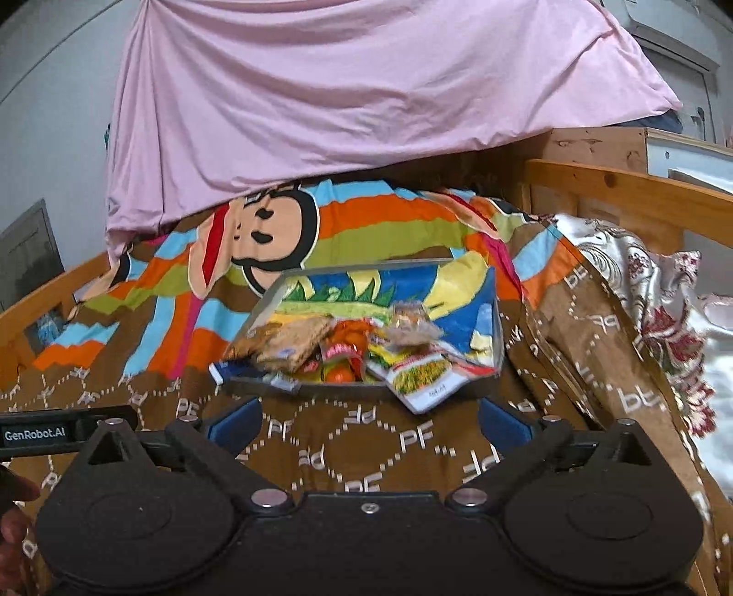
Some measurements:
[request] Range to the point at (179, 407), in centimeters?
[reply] 36.7 cm
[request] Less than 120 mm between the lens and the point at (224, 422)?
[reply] Yes
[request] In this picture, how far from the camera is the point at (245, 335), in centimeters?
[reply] 45.5 cm
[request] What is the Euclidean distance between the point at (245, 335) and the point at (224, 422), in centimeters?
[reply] 38.1 cm
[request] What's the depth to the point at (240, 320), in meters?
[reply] 0.528 m
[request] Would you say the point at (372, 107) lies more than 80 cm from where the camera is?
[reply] No
